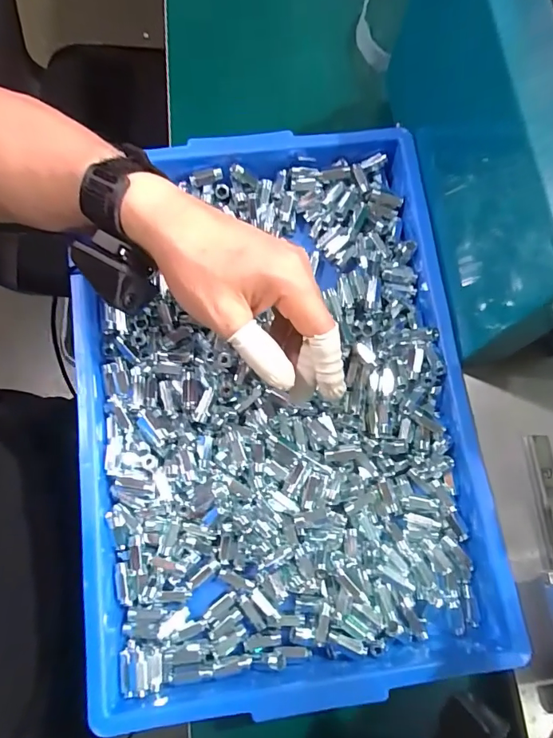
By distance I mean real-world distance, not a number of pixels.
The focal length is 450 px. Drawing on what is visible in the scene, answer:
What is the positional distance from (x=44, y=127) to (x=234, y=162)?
0.146 meters

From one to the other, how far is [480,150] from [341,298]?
0.605 feet

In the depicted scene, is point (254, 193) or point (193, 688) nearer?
point (193, 688)

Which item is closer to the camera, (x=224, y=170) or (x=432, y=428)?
(x=432, y=428)

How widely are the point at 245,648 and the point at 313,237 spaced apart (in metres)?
0.337

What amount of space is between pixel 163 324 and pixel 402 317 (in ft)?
0.641

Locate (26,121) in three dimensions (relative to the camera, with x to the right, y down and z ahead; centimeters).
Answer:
(-16.7, -16.4, 31.5)

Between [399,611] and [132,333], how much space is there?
0.294 m

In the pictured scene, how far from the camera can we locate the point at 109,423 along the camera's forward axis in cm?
34.5

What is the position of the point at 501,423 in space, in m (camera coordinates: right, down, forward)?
(0.209, 0.052, 0.422)

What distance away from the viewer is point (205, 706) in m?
0.274

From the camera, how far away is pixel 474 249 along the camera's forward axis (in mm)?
399

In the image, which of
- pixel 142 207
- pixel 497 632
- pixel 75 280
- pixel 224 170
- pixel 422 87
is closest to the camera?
pixel 142 207

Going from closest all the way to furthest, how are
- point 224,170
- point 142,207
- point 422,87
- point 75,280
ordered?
point 142,207 → point 75,280 → point 224,170 → point 422,87

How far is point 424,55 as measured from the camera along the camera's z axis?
1.441ft

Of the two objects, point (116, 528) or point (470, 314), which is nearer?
point (116, 528)

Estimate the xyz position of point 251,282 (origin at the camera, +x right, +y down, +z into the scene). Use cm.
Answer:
(-1.4, -4.9, 26.6)

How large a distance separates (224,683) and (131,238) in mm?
302

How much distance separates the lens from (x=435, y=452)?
349 millimetres

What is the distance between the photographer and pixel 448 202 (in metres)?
0.404

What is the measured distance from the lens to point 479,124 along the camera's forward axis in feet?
1.376

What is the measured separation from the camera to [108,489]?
330mm

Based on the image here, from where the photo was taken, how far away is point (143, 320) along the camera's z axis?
366 millimetres
